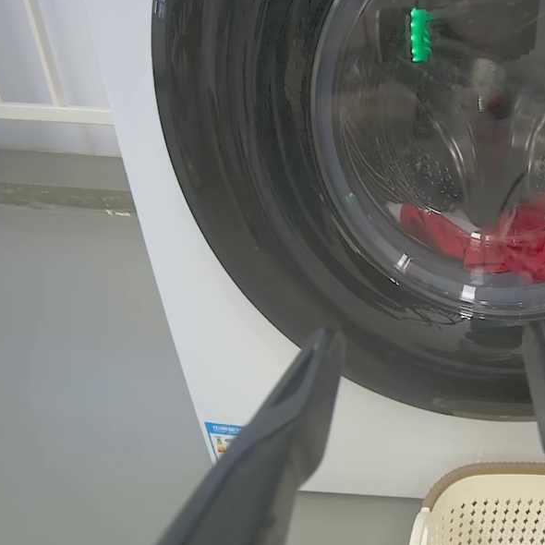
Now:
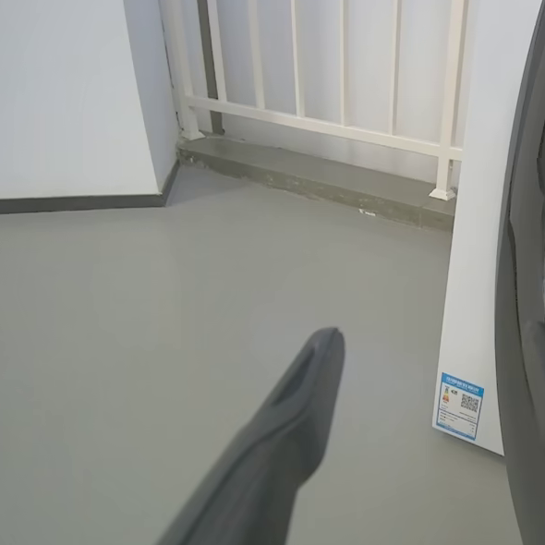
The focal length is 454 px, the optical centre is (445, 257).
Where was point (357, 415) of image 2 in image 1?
[115, 497]
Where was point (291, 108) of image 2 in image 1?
out of view
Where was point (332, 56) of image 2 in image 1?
[18, 16]
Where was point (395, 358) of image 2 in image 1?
[168, 402]
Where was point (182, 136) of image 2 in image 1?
out of view
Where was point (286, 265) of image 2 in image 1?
[4, 309]
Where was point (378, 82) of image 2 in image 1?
[93, 45]
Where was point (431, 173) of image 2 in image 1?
hidden
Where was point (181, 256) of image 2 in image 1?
out of view
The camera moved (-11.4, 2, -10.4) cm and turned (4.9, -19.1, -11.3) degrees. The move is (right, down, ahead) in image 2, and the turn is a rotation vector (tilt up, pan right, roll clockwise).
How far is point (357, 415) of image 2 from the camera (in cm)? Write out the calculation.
Match in image 1: (115, 497)
Lens distortion: too large to triangulate
Estimated depth ≈ 69.4 cm
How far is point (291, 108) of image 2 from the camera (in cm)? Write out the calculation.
Match in image 1: out of view, so can't triangulate
Estimated depth ≈ 136.7 cm
